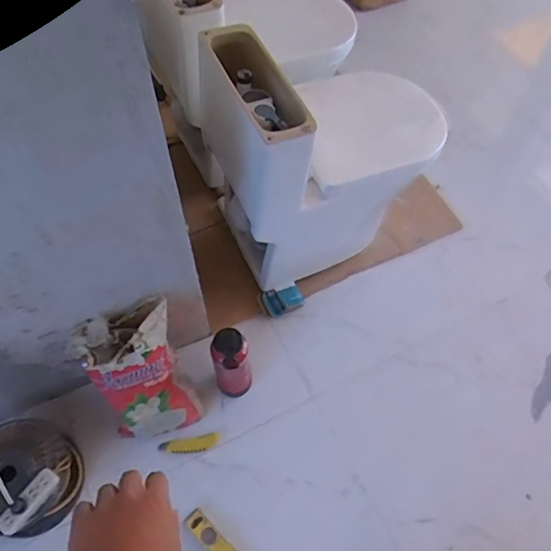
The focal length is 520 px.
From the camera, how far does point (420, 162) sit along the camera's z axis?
148.0cm

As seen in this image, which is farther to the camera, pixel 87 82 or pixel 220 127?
pixel 220 127

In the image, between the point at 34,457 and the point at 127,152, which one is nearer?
the point at 127,152

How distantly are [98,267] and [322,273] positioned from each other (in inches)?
32.11

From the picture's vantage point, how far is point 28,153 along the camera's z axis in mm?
769

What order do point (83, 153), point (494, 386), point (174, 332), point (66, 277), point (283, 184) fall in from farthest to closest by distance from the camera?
point (494, 386) > point (174, 332) > point (283, 184) > point (66, 277) > point (83, 153)

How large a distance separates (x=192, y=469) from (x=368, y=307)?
2.233 ft

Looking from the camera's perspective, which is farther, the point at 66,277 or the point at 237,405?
the point at 237,405

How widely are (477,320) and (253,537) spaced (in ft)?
2.878

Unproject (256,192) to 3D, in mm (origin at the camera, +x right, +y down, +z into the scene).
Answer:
(-44, -198, 1239)

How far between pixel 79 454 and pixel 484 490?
1085 millimetres

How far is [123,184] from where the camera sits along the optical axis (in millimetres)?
896

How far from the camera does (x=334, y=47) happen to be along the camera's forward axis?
1810mm

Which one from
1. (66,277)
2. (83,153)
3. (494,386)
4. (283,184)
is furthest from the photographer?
(494,386)

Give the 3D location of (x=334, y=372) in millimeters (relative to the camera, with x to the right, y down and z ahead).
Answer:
(168, 279, 1491)

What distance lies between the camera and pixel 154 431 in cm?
138.4

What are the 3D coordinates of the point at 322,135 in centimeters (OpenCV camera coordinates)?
(14.6, -43.5, 161.5)

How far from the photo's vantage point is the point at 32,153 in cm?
77.2

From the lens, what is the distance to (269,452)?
1.370 m

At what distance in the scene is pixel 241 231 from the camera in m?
1.593

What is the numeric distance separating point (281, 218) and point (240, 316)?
653 millimetres

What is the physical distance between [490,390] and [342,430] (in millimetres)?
458

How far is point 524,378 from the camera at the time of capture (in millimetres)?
1506
